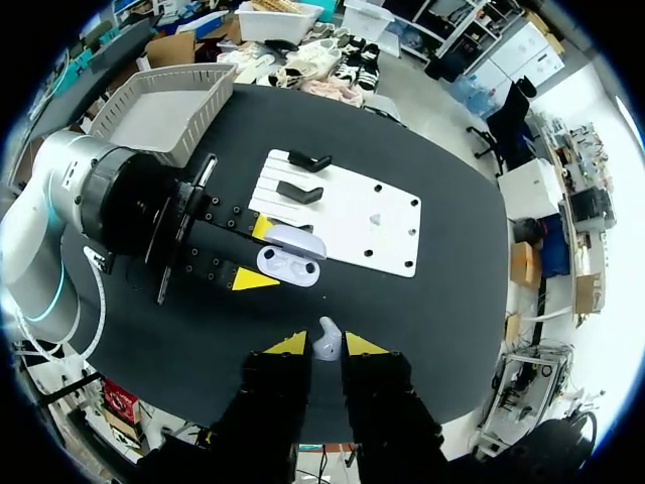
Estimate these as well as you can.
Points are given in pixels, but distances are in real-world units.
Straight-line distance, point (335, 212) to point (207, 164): 22.2 centimeters.
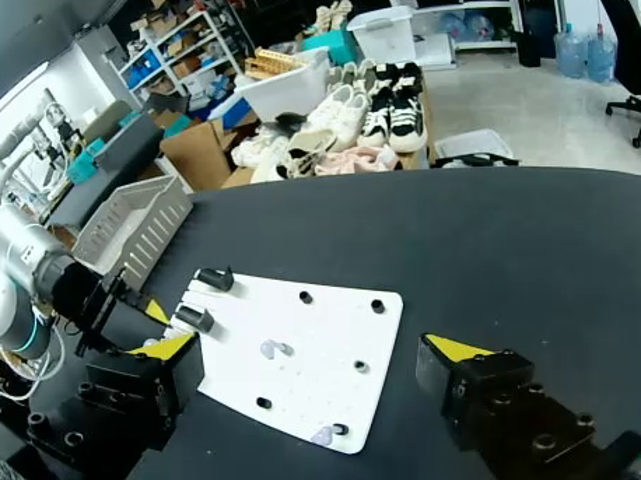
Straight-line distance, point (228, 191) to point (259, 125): 163.0 centimeters.
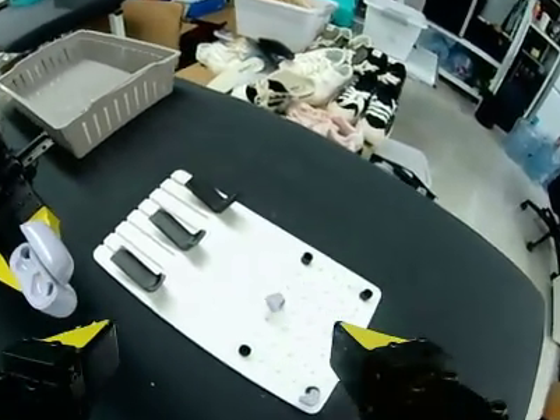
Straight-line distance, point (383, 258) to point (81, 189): 41.0 centimeters.
